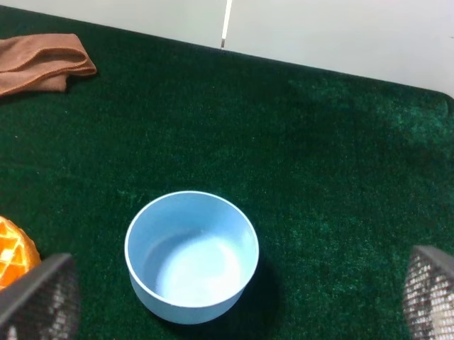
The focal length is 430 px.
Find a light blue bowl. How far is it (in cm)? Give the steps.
Location: (192, 255)
Opposite edges: (177, 192), (209, 320)
Apparent size = √((209 − 177)² + (320 − 192)²) = 132 px
Actual size ≈ 11.8 cm
Distance = focal length × actual size / apparent size = 430 × 11.8 / 132 = 38.4 cm
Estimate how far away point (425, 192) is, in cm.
52.9
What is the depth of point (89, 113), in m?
0.538
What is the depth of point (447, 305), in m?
0.093
